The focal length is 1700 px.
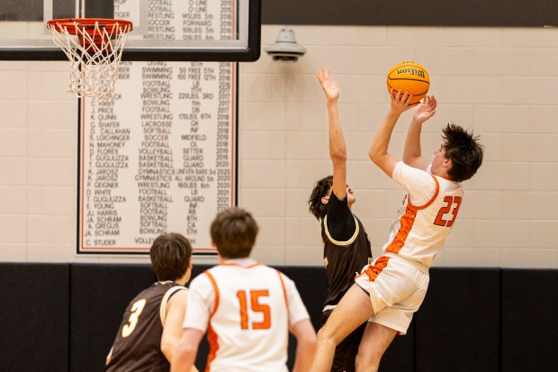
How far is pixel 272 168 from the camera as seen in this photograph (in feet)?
43.4

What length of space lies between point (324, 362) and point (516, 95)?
4121 millimetres

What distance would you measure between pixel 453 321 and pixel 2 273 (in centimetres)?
351

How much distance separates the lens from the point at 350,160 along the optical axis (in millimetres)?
13219

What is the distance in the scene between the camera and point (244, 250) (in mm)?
6937

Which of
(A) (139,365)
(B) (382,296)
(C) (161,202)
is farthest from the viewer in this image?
(C) (161,202)

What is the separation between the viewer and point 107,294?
43.1 ft

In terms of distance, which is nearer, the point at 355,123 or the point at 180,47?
the point at 180,47

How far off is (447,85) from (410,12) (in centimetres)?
64

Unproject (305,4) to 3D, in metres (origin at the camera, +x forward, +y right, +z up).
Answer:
(13.16, 0.21, 1.41)

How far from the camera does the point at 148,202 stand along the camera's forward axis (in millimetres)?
13180

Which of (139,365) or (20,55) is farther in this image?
(20,55)

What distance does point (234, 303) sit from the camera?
22.0 ft

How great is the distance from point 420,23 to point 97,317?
3.39 meters

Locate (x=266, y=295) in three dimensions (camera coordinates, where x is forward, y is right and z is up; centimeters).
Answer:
(677, -5, -44)

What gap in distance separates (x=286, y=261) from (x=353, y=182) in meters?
0.81

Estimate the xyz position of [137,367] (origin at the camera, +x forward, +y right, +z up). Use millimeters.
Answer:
(7687, -642, -823)

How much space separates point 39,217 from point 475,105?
11.6 feet

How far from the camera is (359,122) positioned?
13242 millimetres

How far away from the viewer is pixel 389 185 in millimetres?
13227

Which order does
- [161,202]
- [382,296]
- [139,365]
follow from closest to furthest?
[139,365], [382,296], [161,202]

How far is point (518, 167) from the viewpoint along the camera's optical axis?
13250mm

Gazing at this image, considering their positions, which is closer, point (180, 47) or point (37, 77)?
point (180, 47)
